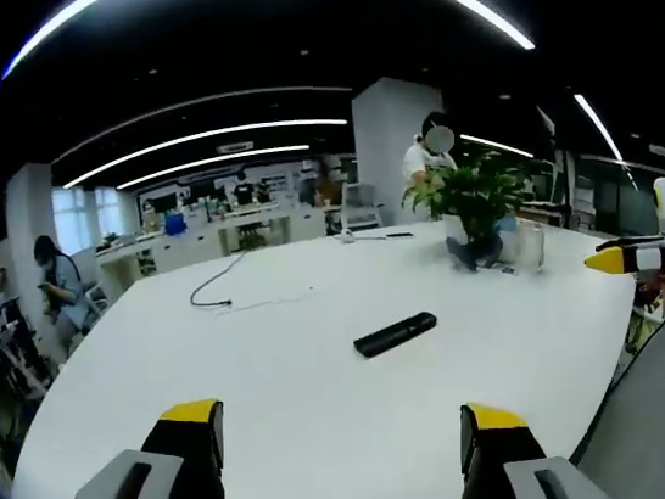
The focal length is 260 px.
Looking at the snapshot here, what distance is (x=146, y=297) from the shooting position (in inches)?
26.94

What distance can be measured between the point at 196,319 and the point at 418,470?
1.729 ft

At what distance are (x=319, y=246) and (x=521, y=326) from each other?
0.818 meters

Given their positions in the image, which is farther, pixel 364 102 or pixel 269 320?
pixel 364 102

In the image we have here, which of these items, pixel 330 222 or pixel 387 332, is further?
pixel 330 222

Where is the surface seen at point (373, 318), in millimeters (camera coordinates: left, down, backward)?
(-74, 125, -454)

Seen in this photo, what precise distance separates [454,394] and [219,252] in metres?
2.553

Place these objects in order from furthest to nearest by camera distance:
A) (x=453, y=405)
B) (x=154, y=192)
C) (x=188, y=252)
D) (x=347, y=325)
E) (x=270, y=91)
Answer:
(x=154, y=192) > (x=270, y=91) > (x=188, y=252) > (x=347, y=325) > (x=453, y=405)

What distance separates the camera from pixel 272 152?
4.362m

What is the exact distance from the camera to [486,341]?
0.329 meters

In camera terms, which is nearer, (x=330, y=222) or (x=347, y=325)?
(x=347, y=325)

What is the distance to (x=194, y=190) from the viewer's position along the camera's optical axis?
13.121ft

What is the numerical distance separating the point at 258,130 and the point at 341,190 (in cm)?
237.8

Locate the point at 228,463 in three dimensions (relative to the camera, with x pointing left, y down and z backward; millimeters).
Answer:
(112, 214, -180)

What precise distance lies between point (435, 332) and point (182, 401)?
1.329 feet

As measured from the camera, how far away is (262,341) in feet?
1.352

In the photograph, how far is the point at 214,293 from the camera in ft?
2.161

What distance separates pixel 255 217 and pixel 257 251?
1762 millimetres

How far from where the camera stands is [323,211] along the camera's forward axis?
281.0 centimetres

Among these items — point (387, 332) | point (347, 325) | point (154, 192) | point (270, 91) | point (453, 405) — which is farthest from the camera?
point (154, 192)

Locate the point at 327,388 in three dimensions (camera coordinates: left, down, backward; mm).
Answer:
(9, 175, -290)

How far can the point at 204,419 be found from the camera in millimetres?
76

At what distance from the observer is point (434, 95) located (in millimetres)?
2903
